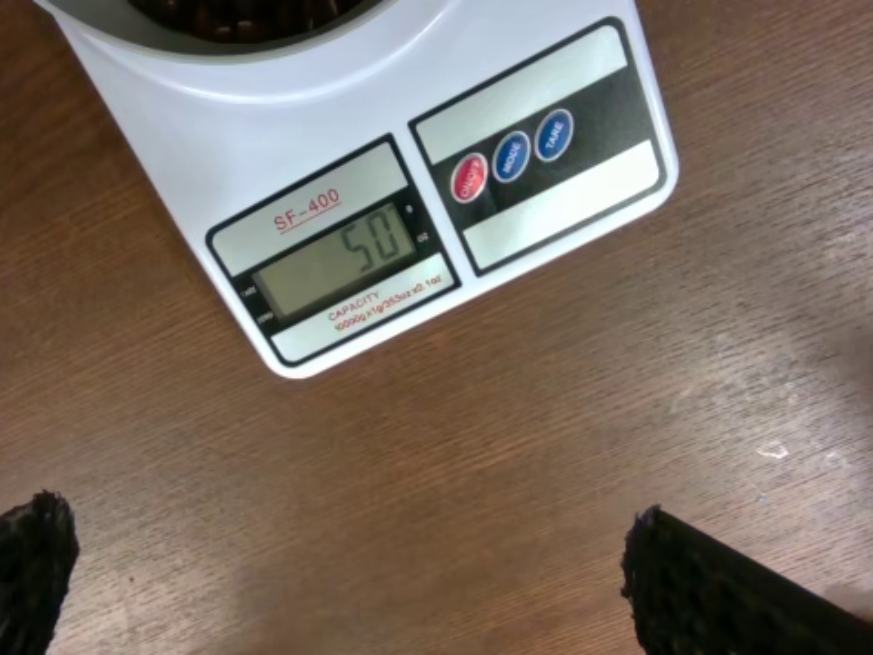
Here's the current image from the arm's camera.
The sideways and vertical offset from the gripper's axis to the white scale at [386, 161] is 0.8 cm to the right and 3.8 cm up.
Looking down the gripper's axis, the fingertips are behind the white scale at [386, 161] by 11.8 cm.
